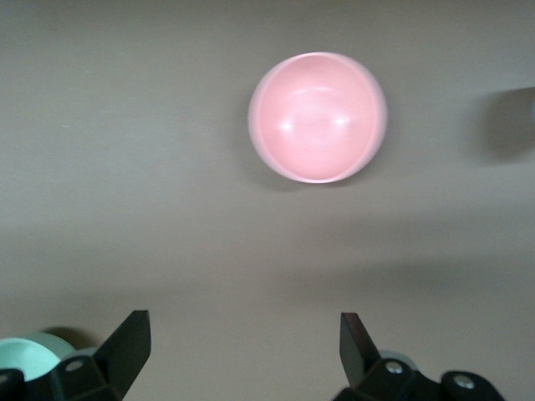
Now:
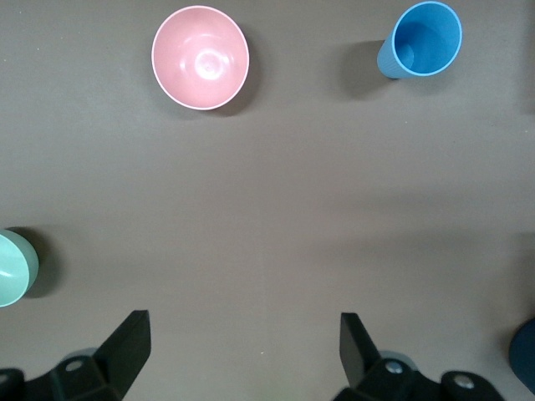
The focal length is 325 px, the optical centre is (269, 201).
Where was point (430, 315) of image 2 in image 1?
out of view
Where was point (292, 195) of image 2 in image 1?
[424, 287]
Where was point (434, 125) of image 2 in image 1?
out of view
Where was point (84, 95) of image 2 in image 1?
[154, 164]
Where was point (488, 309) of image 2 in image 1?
out of view
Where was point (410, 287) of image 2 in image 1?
out of view
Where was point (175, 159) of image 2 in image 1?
[268, 243]
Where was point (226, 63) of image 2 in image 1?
[339, 120]
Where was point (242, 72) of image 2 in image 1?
[369, 132]
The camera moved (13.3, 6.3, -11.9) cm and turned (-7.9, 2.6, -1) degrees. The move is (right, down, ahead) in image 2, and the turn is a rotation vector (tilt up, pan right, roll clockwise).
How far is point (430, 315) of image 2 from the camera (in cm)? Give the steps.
Match in image 1: out of view, so can't triangulate
Depth ≈ 56.6 cm
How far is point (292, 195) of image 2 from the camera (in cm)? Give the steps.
Match in image 1: (424, 287)
Lens distortion: small
Corrected for the turn = (424, 287) rotated by (7.9, -2.6, 1) degrees = (401, 242)
Disparity in x = 401 - 292 = 109 px
Pixels from centre = 401 - 269 = 132 px
Depth = (focal length × move right - pixels from centre × move ahead) / disparity = (325 × 13.3 - 132 × (-11.9)) / 109 = (4322.5 - (-1570.8)) / 109 = 5893.3 / 109 = 54.1 cm
